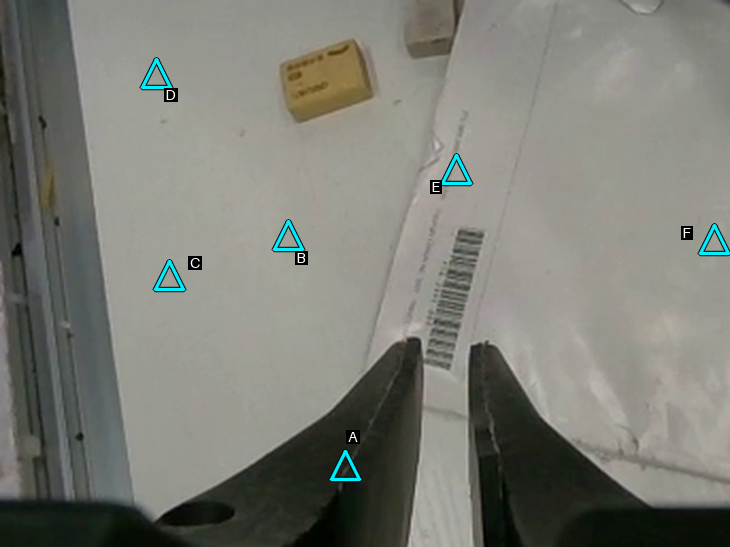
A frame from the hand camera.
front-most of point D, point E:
point E
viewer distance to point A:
9cm
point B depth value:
33cm
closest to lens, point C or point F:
point F
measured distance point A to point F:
22cm
